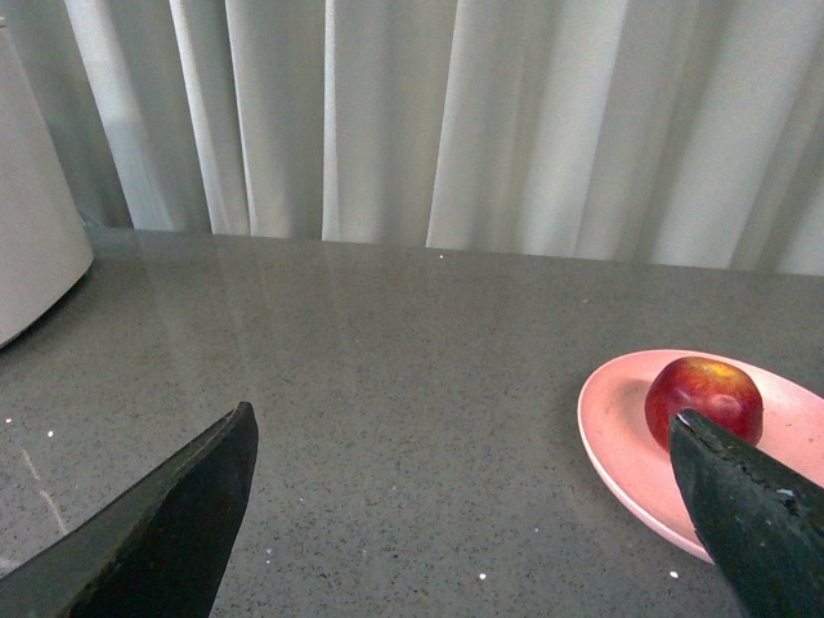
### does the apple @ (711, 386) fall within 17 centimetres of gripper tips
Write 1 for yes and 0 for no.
0

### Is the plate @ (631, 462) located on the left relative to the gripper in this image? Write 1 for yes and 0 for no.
0

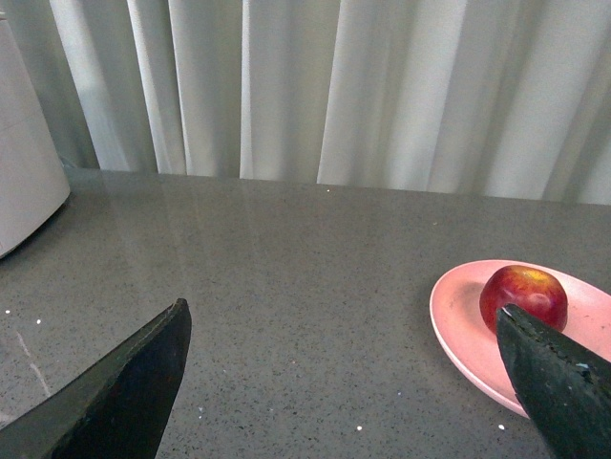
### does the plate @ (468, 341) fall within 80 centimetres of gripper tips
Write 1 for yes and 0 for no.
1

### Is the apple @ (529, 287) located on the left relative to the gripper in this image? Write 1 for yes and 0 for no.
0

